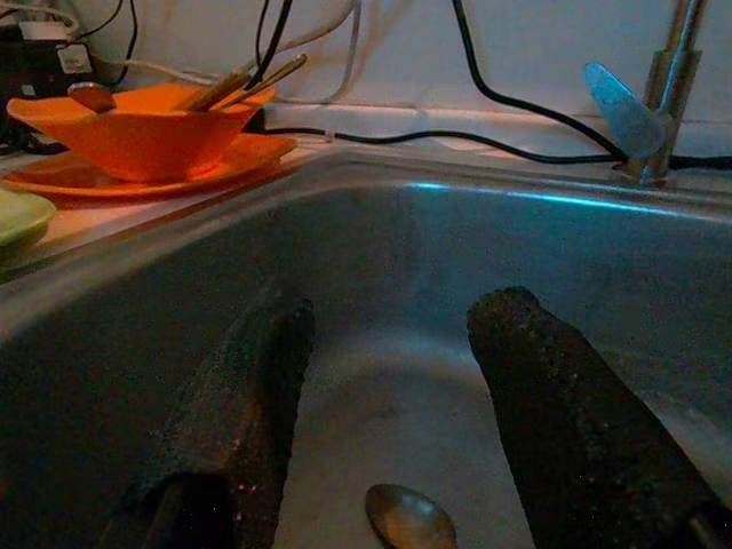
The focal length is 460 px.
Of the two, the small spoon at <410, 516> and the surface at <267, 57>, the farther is the surface at <267, 57>.
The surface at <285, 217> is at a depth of 13 in.
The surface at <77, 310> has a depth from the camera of 9 in.
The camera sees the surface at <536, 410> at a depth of 3 in.
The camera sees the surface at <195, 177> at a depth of 14 in.
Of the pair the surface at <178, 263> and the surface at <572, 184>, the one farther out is the surface at <572, 184>.
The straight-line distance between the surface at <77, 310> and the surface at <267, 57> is 14 in.
